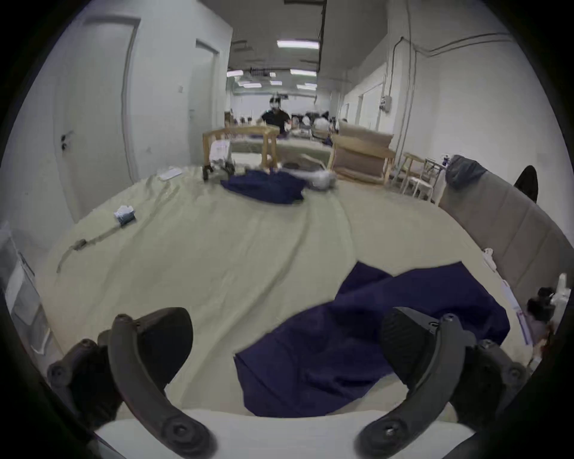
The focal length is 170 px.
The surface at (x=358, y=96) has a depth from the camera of 4738 millimetres.
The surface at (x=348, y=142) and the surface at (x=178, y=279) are 1297 millimetres apart.
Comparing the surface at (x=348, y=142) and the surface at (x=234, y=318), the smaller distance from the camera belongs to the surface at (x=234, y=318).
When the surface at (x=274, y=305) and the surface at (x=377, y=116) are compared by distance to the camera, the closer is the surface at (x=274, y=305).
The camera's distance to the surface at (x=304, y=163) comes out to 781 millimetres.
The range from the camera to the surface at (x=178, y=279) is 275 millimetres.
